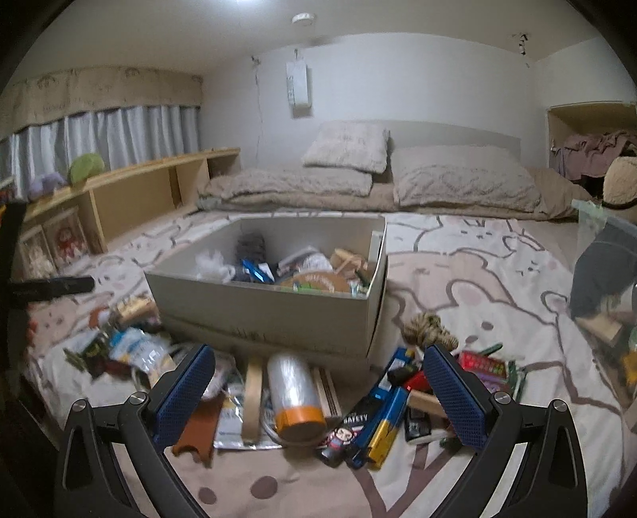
Is it the blue-yellow pack at [391, 416] or the spot at pixel [207, 286] that's farther from the camera? Of the blue-yellow pack at [391, 416] and the spot at pixel [207, 286], the one sitting further away is the spot at pixel [207, 286].
Is it the spot at pixel [260, 97] or the wooden shelf at [131, 191] that's farther from the camera? Of the spot at pixel [260, 97] and the wooden shelf at [131, 191], the one sitting further away is the spot at pixel [260, 97].
Is it the spot at pixel [225, 337] or the spot at pixel [281, 151] that's farther from the camera? Of the spot at pixel [225, 337] and the spot at pixel [281, 151], the one sitting further away is the spot at pixel [281, 151].
